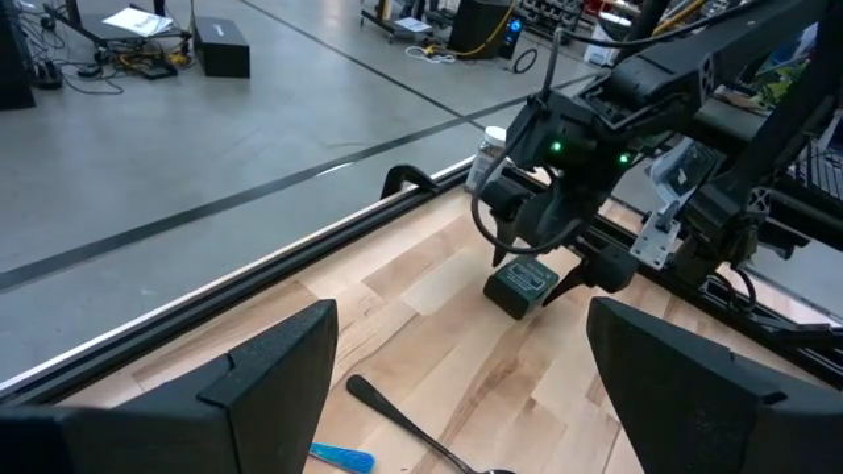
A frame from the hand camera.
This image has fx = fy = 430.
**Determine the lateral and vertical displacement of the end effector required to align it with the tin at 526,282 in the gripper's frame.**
0.109 metres to the right; 0.164 metres down.

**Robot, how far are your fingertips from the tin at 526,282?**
0.415 metres.

